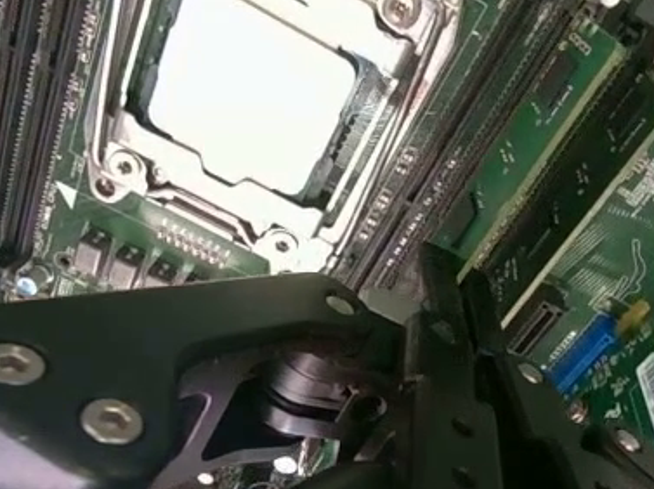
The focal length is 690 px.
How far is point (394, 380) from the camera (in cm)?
11.9
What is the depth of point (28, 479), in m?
0.07
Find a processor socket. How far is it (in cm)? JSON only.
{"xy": [285, 54], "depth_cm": 16.0}
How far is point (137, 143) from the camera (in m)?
0.18
